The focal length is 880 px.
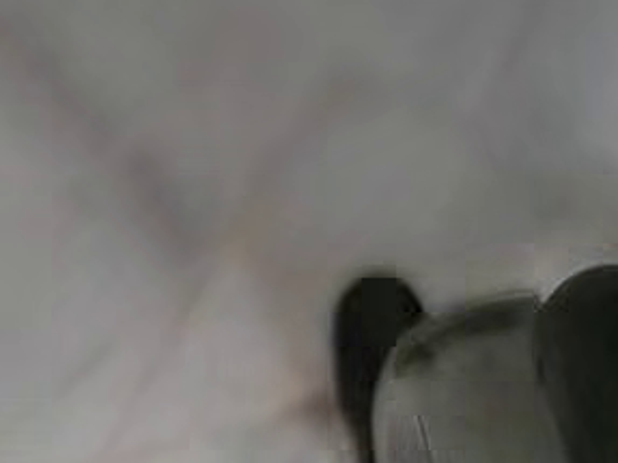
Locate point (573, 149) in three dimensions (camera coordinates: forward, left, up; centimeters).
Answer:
(61.8, -17.5, 5.4)

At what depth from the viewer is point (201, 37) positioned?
58.8 centimetres

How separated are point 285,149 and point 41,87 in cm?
17.0

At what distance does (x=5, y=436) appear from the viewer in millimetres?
601

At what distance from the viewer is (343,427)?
0.616m

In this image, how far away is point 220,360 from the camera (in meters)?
0.606

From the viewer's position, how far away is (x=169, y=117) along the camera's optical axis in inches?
23.17

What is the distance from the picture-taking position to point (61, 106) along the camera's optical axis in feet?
1.913

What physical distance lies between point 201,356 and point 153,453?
7.9cm

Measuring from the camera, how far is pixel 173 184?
0.592m

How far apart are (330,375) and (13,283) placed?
0.230 meters

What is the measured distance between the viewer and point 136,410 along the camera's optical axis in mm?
605

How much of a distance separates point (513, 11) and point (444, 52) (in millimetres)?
52

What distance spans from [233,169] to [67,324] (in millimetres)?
158

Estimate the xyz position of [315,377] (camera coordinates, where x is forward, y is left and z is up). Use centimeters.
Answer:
(61.2, -0.3, -10.2)

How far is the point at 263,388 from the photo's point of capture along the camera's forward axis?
2.000 feet

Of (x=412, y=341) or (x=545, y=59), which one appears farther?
(x=545, y=59)

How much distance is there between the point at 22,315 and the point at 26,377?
45 mm

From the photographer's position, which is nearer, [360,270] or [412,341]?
[412,341]

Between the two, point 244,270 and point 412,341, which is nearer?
point 412,341

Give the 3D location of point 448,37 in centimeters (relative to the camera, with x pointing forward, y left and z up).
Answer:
(60.6, -9.1, 12.9)
